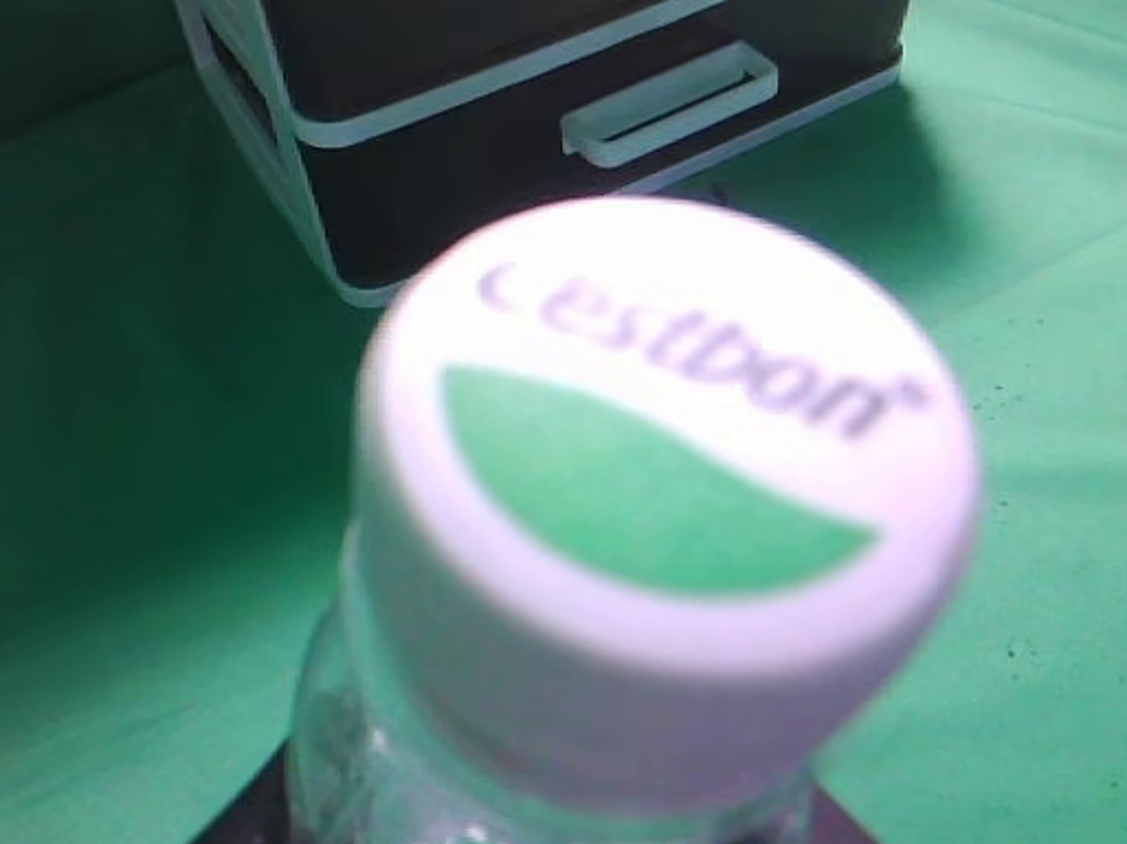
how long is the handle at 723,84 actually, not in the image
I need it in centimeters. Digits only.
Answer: 11.2
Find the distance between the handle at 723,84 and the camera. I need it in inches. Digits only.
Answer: 20.5
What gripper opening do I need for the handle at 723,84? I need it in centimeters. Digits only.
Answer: 3.2
